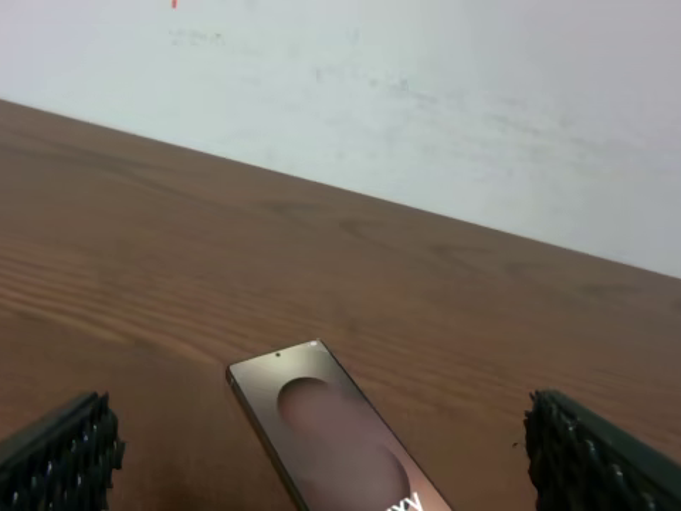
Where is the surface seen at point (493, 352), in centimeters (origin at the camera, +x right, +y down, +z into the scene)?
(13.3, 8.5, 41.0)

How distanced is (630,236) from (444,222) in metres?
0.270

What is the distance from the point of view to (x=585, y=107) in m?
0.568

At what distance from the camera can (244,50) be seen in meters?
0.534

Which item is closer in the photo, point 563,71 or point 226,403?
point 226,403

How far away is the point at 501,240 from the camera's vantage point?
0.623 metres

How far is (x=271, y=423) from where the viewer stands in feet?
0.900

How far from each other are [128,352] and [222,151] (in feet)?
1.183

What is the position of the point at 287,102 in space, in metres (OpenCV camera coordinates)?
(-0.066, -0.187, 0.564)

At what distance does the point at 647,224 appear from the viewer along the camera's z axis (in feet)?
2.127

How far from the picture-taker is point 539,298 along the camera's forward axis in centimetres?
51.8

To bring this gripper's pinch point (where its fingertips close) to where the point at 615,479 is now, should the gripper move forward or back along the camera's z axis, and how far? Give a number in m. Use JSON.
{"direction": "back", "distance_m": 0.020}

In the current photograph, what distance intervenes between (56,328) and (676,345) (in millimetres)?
598

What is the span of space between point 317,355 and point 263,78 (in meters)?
0.368

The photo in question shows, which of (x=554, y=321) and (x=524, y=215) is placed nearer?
(x=554, y=321)

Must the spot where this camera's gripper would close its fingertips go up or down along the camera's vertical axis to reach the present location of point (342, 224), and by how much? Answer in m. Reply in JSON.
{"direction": "up", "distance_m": 0.069}

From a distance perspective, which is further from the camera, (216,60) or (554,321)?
(216,60)

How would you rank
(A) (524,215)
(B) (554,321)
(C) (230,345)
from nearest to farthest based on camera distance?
(C) (230,345)
(B) (554,321)
(A) (524,215)

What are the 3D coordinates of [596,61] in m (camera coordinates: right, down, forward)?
(0.295, -0.224, 0.542)

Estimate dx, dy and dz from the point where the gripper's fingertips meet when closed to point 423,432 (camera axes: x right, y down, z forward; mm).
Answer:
(61, 85, 218)

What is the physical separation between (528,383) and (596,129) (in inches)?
14.30

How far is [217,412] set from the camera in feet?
0.917

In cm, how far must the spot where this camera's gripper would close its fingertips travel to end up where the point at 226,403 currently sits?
21.1

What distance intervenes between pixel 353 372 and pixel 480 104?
15.18 inches

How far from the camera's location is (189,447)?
25.5 cm

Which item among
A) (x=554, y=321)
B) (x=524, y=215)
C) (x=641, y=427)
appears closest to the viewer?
(x=641, y=427)

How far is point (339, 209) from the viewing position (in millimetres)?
565
